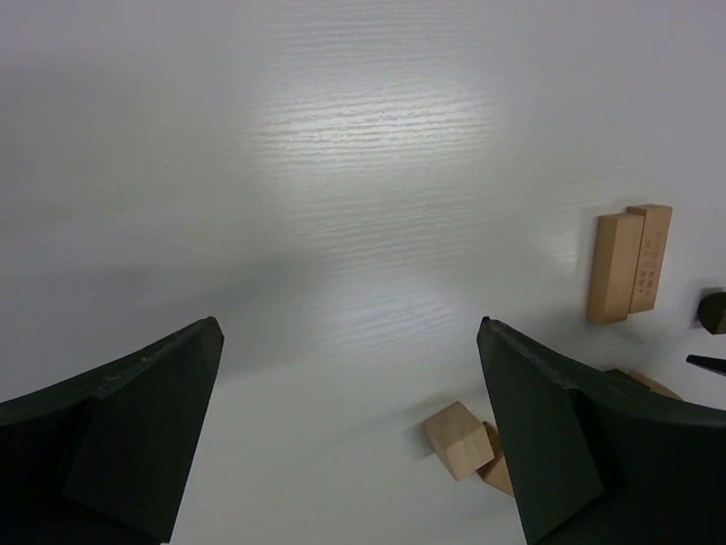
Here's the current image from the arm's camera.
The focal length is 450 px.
[request] How much distance separates the camera from the surface at (427, 346)?
(1) 563mm
(2) 276mm
(3) 394mm
(4) 803mm
[reply] 2
[request] How much distance separates the camera from the surface at (613, 177)?
(1) 124mm
(2) 81mm
(3) 290mm
(4) 190mm
[reply] 3
[request] How much distance separates the camera from the surface at (328, 407)?
(1) 263mm
(2) 559mm
(3) 1186mm
[reply] 1
[request] How much distance separates the camera from the surface at (372, 485)?
(1) 144mm
(2) 599mm
(3) 1224mm
(4) 293mm
[reply] 4
